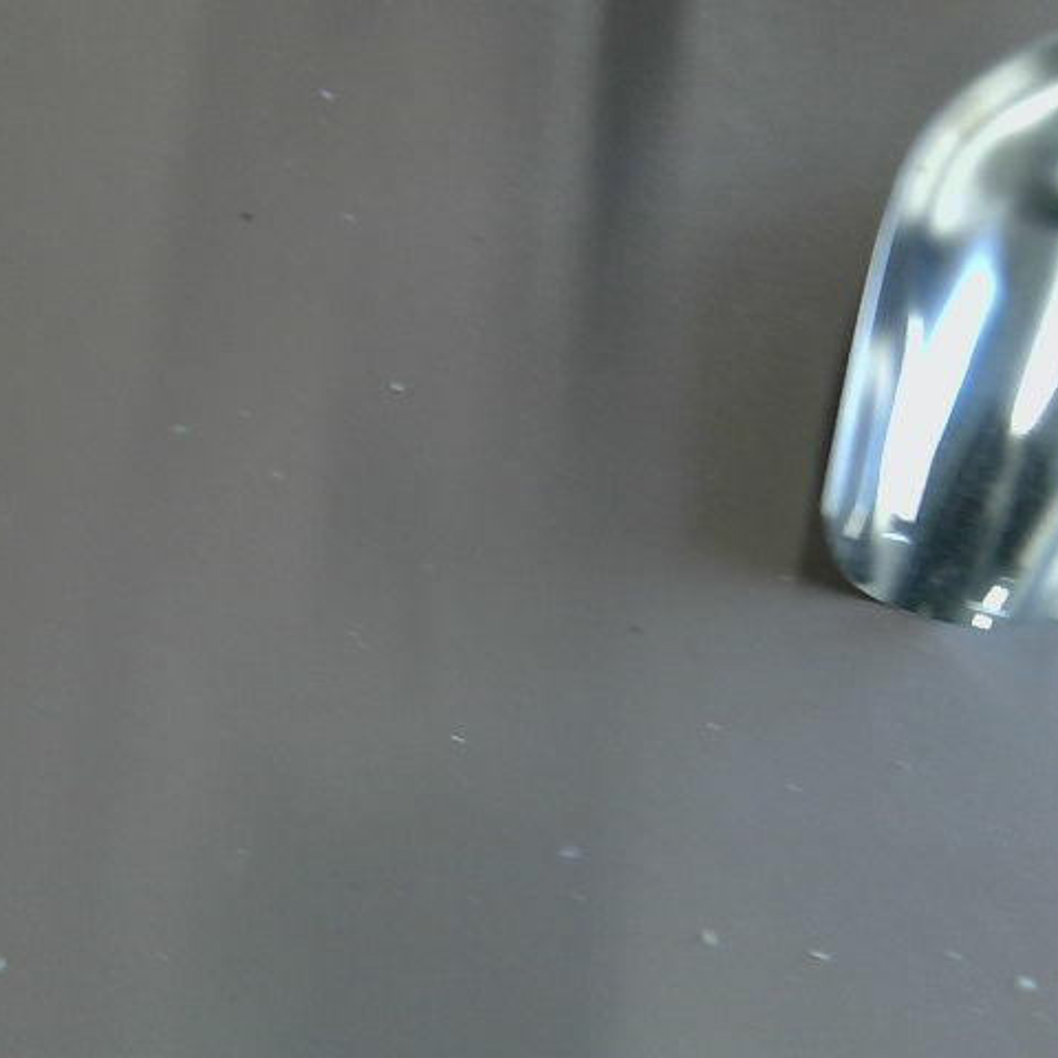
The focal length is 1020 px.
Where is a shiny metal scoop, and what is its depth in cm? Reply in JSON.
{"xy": [1010, 441], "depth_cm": 25.5}
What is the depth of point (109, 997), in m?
0.284
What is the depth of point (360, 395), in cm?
29.4
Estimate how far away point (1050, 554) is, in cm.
25.3
